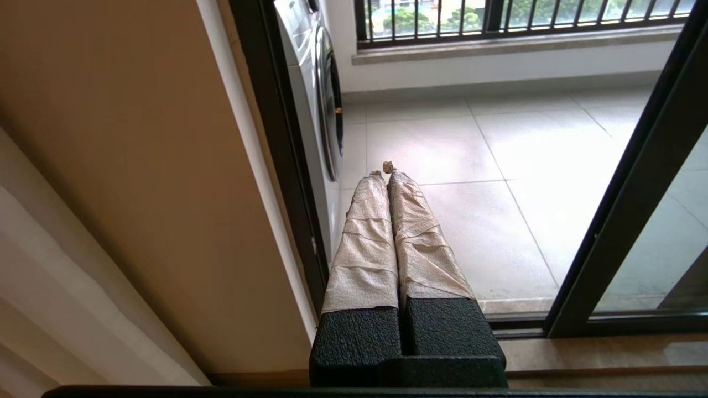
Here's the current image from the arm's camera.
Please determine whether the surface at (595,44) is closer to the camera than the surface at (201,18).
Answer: No
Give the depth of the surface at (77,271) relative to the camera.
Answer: 531 mm
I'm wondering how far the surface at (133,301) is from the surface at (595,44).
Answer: 2550 mm
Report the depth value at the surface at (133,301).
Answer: 647 mm
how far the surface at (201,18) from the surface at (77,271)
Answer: 418 mm
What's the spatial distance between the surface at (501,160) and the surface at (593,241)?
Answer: 1008 mm
